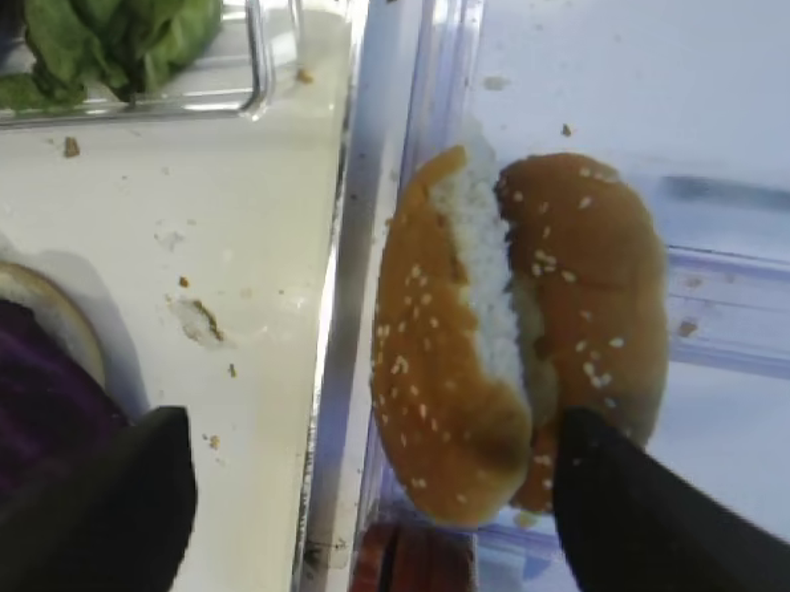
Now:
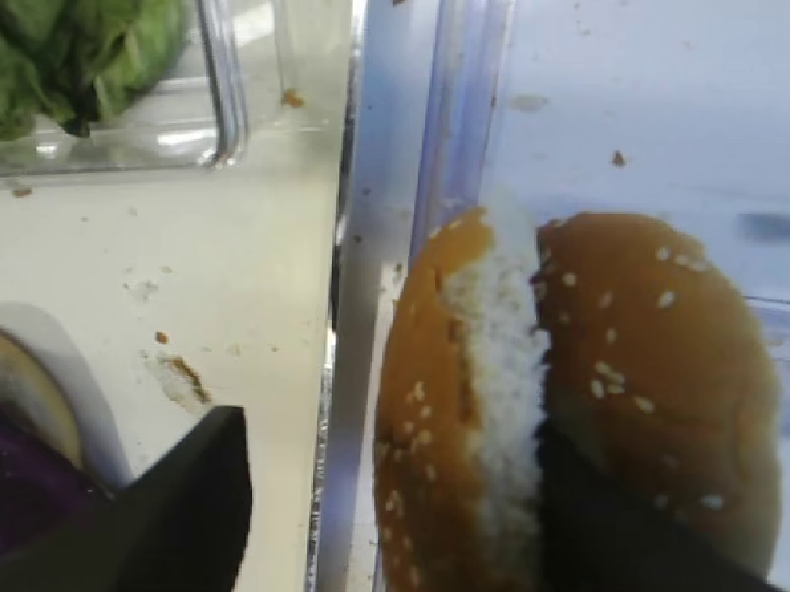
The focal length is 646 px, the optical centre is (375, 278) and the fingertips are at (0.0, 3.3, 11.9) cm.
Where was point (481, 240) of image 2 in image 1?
[456, 160]
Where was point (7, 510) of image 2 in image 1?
[46, 421]
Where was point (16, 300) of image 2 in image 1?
[57, 248]
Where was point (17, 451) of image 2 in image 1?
[58, 371]
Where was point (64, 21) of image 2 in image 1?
[123, 8]
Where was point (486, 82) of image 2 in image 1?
[461, 66]
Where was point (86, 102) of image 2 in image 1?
[136, 74]
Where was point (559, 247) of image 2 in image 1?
[511, 176]
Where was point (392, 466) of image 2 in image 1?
[397, 337]
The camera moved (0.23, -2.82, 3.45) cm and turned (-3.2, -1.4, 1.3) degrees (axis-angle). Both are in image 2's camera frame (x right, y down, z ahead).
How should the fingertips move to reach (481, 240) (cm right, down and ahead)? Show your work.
In image 1: (456, 160)
Lens distortion: small
Corrected for the turn = (456, 160) rotated by (3.2, 1.4, -1.3) degrees = (470, 120)
Shift in y = 120 − 240 = -120 px
Pixels from centre = 120 − 278 = -158 px
Depth = (focal length × move down − pixels from centre × move ahead) ÷ shift = (646 × (-2.82) − (-158) × 3.45) ÷ (-120) = (-1821.72 − (-545.1)) ÷ (-120) = -1276.62 ÷ (-120) = 10.6 cm
Right of the camera = (x − centre x) × depth ÷ focal length = (481 − 375) × 10.6 ÷ 646 = 1.7 cm
Down from the camera = (y − centre y) × depth ÷ focal length = (240 − 278) × 10.6 ÷ 646 = -0.6 cm
Offset = (right, down, depth) − fingertips = (1.7, -0.6, 10.6) − (0.0, 3.3, 11.9) = (1.7, -3.9, -1.3) cm
Would the fingertips close on that exact spot? no
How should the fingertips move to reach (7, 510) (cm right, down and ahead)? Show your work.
In image 1: (46, 421)
Lens distortion: small
Corrected for the turn = (46, 421) rotated by (3.2, 1.4, -1.3) degrees = (72, 389)
Shift in y = 389 − 510 = -121 px
Pixels from centre = 389 − 278 = 111 px
Depth = (focal length × move down − pixels from centre × move ahead) ÷ shift = (646 × (-2.82) − 111 × 3.45) ÷ (-121) = (-1821.72 − 382.95) ÷ (-121) = -2204.67 ÷ (-121) = 18.2 cm
Right of the camera = (x − centre x) × depth ÷ focal length = (7 − 375) × 18.2 ÷ 646 = -10.4 cm
Down from the camera = (y − centre y) × depth ÷ focal length = (510 − 278) × 18.2 ÷ 646 = 6.5 cm
Offset = (right, down, depth) − fingertips = (-10.4, 6.5, 18.2) − (0.0, 3.3, 11.9) = (-10.4, 3.2, 6.3) cm
Would the fingertips close on that exact spot? no
